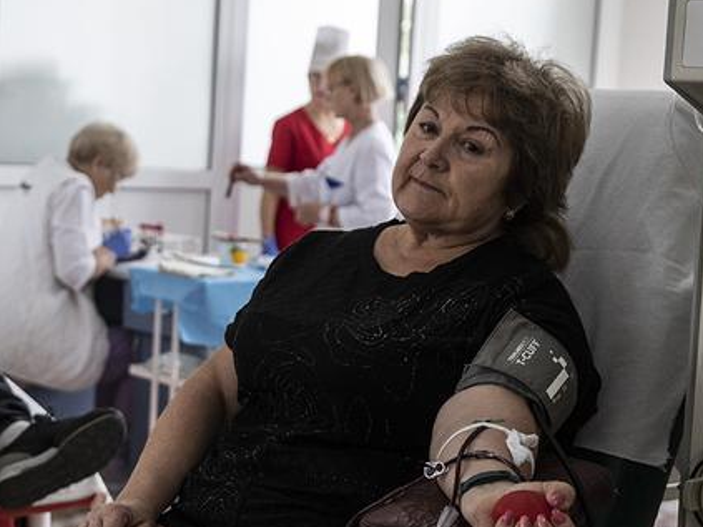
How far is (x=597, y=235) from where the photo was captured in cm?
205

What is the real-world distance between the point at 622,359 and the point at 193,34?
3841 millimetres

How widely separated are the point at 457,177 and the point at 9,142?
339 cm

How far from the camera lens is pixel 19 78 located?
5.11m

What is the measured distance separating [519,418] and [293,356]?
0.32 meters

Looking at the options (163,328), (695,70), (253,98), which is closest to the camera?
(695,70)

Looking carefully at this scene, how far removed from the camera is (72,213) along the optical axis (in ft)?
14.4

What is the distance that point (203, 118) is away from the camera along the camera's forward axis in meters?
5.69

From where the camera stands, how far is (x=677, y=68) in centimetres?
189

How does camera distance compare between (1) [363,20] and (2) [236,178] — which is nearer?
(2) [236,178]

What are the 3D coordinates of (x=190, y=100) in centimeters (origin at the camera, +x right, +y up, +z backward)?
(-57, 57, -564)

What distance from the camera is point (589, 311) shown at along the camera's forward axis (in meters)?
2.03

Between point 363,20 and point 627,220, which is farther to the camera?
point 363,20

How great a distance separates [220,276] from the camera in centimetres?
410

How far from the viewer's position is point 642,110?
2.09 m

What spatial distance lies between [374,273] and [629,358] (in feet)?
1.08

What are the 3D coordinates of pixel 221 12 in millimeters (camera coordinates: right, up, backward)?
(-455, 878, -5648)

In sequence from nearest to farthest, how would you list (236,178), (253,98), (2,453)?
(2,453), (236,178), (253,98)

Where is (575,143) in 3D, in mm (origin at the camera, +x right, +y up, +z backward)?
(272, 145, -1976)

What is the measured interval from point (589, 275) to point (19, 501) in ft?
3.76

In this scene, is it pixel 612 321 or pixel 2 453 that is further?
pixel 2 453

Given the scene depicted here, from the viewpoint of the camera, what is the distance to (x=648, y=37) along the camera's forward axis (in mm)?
7083

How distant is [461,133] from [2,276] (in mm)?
2710
